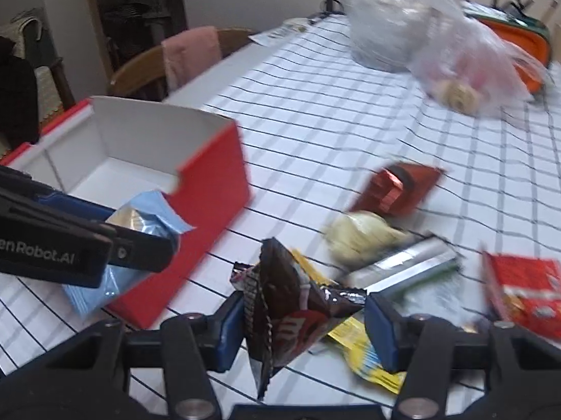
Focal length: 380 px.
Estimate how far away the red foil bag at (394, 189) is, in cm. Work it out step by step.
Actual span: about 5.3 cm
Edge pixels: (376, 174), (415, 207)
Span in pixels = sqrt((415 - 376)^2 + (207 - 174)^2) = 51 px
Depth = focal length * actual span / span in pixels = 380 * 5.3 / 51 = 39.5 cm
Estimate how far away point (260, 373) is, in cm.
12.9
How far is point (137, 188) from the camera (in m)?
0.474
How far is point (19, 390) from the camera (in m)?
0.050
